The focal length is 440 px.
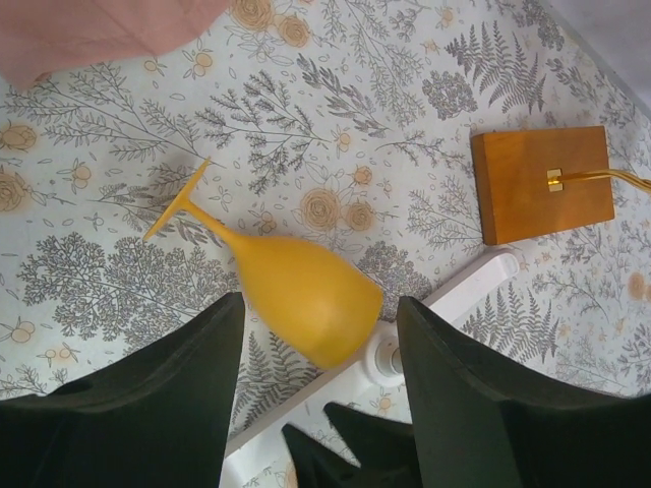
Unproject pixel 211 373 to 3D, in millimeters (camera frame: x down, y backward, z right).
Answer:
(32, -106, -28)

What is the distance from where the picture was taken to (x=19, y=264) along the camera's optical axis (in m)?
0.300

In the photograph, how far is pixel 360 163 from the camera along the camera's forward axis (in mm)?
418

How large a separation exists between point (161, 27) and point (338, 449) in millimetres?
389

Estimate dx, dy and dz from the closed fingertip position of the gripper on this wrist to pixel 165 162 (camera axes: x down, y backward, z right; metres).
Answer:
(-0.084, -0.193, -0.124)

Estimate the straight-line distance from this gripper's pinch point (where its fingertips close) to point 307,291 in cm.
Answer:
11.2

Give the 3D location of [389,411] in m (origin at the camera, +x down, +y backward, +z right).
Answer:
(0.165, -0.427, 0.063)

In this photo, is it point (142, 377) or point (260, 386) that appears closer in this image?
point (142, 377)

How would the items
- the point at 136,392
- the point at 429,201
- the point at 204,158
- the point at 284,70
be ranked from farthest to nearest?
the point at 429,201 > the point at 284,70 > the point at 204,158 > the point at 136,392

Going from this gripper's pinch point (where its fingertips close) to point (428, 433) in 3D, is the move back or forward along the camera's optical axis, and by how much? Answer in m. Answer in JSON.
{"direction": "back", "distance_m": 0.044}

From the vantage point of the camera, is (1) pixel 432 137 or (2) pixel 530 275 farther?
(2) pixel 530 275

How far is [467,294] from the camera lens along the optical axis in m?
0.446

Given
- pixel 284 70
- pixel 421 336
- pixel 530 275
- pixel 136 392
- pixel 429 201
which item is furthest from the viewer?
pixel 530 275

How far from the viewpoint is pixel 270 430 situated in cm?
35.6

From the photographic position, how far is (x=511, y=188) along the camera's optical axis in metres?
0.475

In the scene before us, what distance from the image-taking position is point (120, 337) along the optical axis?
0.326 m

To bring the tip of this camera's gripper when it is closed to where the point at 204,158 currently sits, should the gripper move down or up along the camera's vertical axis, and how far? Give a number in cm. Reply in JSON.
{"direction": "up", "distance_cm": 9.0}

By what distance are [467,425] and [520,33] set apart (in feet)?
1.847

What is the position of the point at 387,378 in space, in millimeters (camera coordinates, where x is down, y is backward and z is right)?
(122, -392, 56)

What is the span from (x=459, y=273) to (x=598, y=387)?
0.294 metres

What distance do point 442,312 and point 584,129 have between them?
1.007ft

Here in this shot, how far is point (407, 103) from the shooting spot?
1.454ft

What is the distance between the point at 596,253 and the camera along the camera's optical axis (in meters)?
0.570

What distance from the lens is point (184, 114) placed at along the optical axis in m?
0.350

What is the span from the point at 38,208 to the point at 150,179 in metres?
0.078

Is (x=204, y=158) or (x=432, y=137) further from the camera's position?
(x=432, y=137)

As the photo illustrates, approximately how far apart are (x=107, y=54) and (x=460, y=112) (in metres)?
0.342
